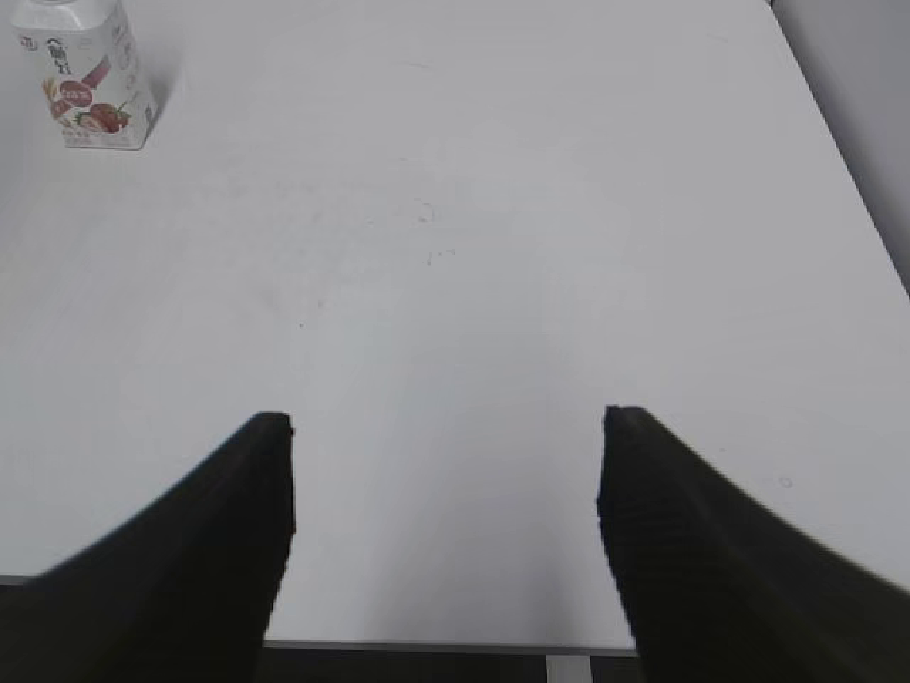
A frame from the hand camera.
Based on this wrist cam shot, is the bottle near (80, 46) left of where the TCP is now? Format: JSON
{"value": true}
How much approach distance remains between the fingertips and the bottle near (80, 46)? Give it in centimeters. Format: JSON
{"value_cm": 37.4}
